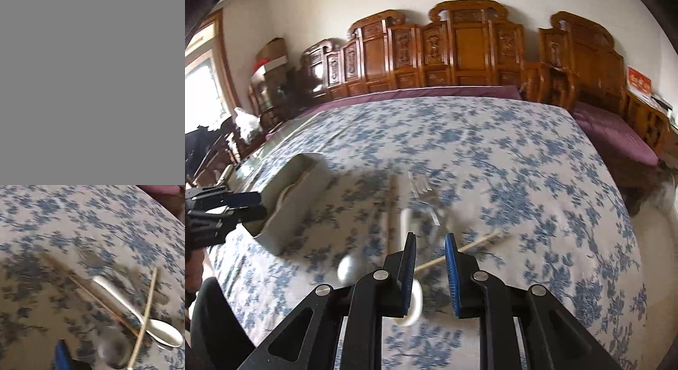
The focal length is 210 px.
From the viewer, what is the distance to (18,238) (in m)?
0.33

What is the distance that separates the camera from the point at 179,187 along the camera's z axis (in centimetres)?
112.4

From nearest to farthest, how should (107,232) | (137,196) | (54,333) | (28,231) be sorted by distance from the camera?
(54,333) < (28,231) < (107,232) < (137,196)

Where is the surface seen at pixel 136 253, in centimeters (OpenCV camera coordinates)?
(8.4, -4.4, 37.9)

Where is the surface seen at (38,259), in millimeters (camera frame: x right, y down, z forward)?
(-82, -28, 305)

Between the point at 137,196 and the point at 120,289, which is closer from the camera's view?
the point at 120,289

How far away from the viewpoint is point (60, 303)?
0.864ft

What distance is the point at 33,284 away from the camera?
27.1cm

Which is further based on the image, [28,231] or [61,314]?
[28,231]

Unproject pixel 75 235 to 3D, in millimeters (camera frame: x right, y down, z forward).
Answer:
(-29, -75, 366)

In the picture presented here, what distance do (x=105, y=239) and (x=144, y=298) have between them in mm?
135

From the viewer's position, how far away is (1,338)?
20.9 centimetres

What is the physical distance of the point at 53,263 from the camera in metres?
0.31

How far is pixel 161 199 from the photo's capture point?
1.10m

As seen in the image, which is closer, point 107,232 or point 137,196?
point 107,232

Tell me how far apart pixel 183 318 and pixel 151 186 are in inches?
35.83

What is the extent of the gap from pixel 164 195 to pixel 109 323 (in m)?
1.06

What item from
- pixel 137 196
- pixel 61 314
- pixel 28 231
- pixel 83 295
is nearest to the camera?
pixel 61 314

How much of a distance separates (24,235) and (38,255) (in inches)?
2.21

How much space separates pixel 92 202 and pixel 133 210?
0.346 feet

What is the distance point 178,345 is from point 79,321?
138mm

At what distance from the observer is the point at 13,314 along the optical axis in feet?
0.77

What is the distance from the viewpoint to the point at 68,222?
1.283ft
